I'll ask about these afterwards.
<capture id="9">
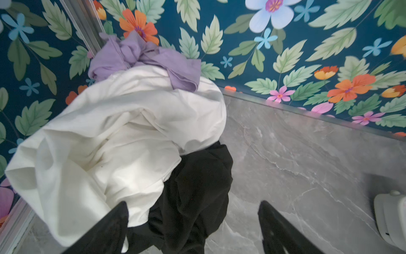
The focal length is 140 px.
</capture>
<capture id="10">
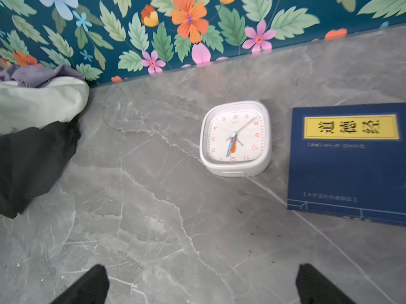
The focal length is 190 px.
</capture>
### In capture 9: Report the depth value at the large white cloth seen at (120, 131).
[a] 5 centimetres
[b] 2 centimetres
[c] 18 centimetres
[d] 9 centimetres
c

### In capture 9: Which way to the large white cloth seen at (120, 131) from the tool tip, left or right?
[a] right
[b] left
b

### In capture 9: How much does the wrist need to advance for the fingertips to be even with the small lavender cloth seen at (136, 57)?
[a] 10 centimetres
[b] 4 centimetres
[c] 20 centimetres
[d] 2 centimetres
c

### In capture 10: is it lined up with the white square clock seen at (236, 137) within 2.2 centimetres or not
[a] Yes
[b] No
b

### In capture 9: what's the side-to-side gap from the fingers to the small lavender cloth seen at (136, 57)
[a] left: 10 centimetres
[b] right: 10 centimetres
a

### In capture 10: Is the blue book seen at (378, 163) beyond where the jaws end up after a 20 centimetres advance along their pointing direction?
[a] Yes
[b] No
b

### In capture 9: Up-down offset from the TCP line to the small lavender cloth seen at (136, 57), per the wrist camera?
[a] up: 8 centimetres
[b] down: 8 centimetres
a

